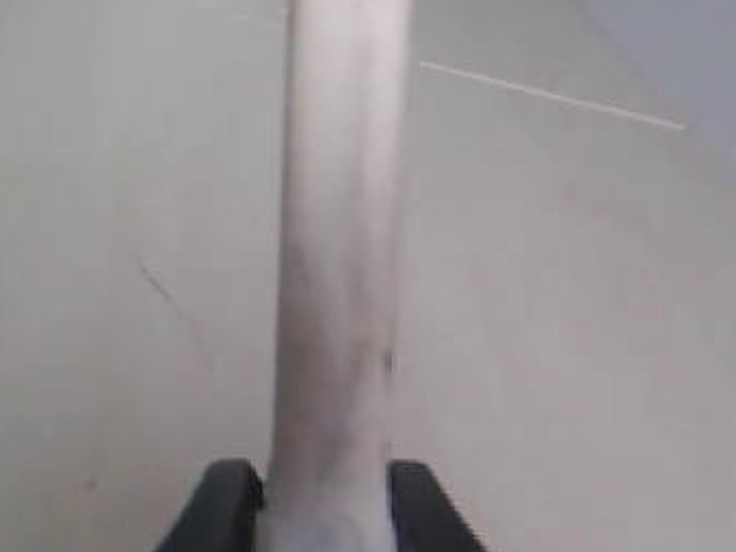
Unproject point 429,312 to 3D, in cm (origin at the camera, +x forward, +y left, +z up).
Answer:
(44.7, -2.6, -1.5)

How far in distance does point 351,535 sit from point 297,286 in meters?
0.022

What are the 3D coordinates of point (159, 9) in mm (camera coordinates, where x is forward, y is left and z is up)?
(673, 134, 170)

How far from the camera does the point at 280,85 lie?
2.029 ft

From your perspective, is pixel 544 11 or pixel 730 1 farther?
pixel 544 11

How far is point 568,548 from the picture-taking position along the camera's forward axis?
34.6 cm

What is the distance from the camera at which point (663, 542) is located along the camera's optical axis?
0.364 metres

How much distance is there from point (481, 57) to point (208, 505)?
0.708 meters

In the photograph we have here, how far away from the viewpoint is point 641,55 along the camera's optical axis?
0.850 metres

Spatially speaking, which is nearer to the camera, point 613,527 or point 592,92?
point 613,527

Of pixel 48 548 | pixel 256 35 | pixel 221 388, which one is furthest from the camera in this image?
pixel 256 35

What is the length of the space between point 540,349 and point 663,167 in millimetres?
283

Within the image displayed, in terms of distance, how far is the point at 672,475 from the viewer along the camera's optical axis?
0.399 metres

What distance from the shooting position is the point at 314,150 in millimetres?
92

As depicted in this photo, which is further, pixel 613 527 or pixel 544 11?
pixel 544 11

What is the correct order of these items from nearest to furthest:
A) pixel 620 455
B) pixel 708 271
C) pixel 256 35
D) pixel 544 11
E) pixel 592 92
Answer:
pixel 620 455 → pixel 708 271 → pixel 256 35 → pixel 592 92 → pixel 544 11

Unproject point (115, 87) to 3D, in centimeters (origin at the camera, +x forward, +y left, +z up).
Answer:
(54.9, 13.2, 9.8)

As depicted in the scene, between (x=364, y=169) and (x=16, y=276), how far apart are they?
316mm

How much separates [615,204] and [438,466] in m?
0.294

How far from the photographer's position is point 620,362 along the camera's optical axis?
458 mm

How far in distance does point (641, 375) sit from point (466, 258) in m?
0.096

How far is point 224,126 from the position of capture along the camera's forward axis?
0.548 metres

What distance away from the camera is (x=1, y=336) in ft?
1.145
